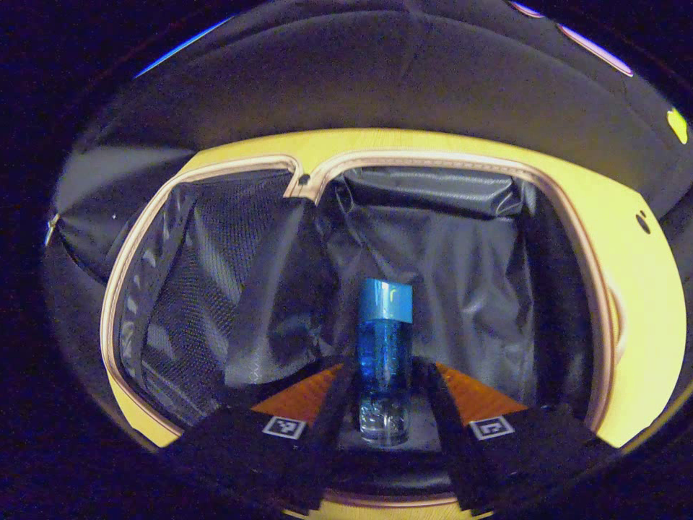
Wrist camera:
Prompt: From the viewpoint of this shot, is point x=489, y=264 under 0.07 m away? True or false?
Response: False.

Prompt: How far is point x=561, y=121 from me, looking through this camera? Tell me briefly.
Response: Roughly 0.160 m.

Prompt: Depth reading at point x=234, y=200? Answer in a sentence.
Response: That's 0.230 m.

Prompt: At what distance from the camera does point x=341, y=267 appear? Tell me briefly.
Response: 0.187 m or so.

